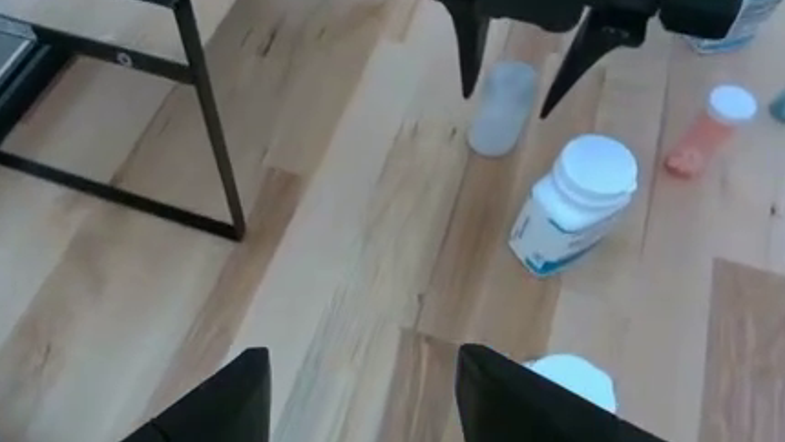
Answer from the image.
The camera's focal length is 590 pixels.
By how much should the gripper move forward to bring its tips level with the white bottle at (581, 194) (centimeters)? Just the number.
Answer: 20.4
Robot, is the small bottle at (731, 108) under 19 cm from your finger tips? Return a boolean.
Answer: false
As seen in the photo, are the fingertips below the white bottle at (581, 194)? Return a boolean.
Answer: true
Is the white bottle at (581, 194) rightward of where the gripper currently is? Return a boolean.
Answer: true
